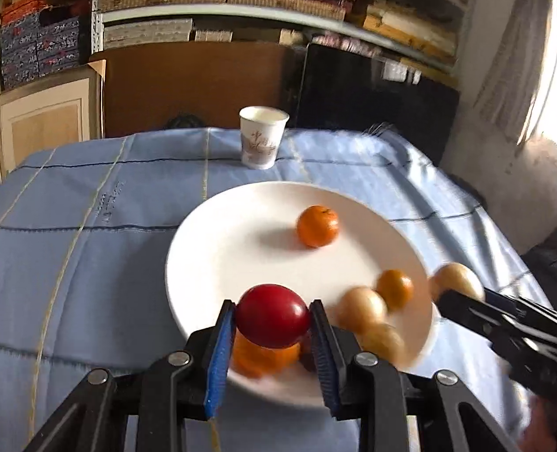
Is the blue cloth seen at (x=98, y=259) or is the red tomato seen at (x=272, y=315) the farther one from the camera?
the blue cloth
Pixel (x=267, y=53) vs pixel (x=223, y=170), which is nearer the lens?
pixel (x=223, y=170)
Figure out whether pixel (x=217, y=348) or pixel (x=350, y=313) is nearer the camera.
pixel (x=217, y=348)
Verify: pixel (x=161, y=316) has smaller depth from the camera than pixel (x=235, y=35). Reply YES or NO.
YES
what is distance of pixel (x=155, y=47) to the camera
approx. 86.7 centimeters
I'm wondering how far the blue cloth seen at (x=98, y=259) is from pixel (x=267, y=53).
approx. 110.9 centimeters
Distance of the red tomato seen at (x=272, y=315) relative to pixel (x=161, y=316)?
approx. 14.9 centimeters
